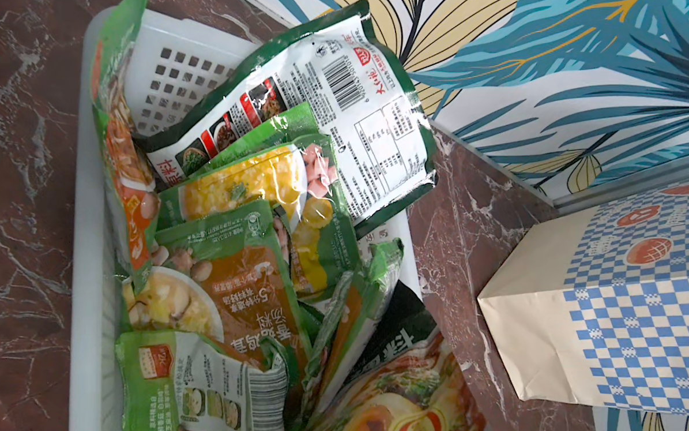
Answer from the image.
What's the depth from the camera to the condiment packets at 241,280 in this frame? roughly 26.4 cm
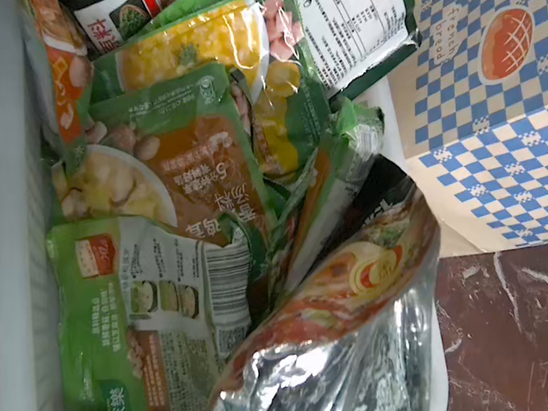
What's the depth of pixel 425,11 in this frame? roughly 42.7 cm
